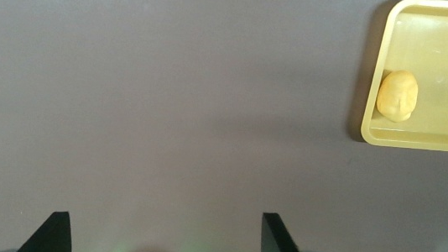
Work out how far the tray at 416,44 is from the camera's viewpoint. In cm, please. 58.0 cm
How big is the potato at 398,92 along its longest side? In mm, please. 89 mm
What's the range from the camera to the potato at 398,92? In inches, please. 22.0 in
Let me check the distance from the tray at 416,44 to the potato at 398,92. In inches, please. 4.0 in
